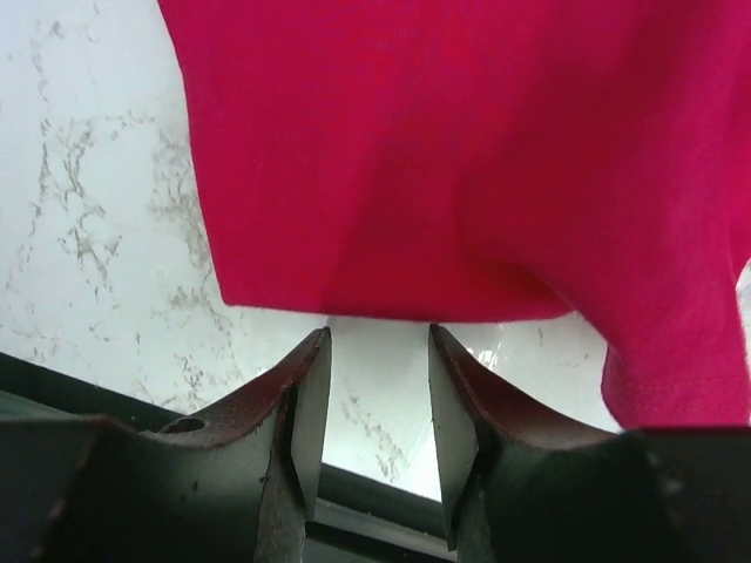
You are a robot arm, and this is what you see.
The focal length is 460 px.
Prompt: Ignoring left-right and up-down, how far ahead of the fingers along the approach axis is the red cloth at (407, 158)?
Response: roughly 0.028 meters

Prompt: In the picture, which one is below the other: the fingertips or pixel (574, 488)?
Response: pixel (574, 488)

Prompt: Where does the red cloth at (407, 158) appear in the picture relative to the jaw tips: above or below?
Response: above

